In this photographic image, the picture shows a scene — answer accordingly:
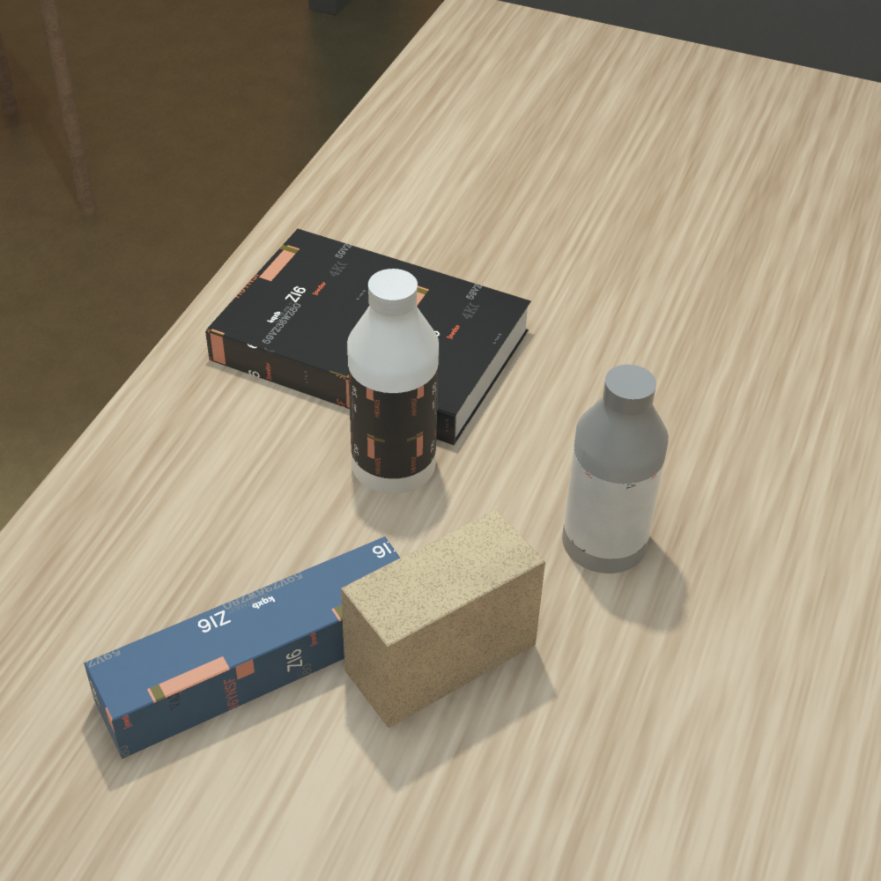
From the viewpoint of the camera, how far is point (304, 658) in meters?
0.811

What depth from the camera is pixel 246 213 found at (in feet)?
7.959

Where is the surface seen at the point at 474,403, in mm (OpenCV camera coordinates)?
(24, -26, 985)

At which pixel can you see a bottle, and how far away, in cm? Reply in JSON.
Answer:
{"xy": [393, 388], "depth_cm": 86.0}

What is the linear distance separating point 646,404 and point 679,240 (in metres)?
0.373

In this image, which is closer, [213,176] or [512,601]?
[512,601]

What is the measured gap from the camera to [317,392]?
3.248 ft

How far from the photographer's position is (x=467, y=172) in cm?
119.7

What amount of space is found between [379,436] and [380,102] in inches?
19.36

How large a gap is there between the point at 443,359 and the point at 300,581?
0.229m

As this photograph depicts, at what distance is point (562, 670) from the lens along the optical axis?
0.832 m

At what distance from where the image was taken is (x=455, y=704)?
0.813 meters

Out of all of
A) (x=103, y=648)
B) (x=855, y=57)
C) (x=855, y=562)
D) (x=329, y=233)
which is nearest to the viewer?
(x=103, y=648)

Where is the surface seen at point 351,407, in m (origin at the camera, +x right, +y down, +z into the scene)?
(-0.058, -0.022, 0.896)

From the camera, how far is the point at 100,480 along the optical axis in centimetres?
93.3

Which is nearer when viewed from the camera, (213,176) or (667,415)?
(667,415)

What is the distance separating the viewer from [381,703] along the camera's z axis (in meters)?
0.791

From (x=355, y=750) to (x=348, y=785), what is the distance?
0.023m
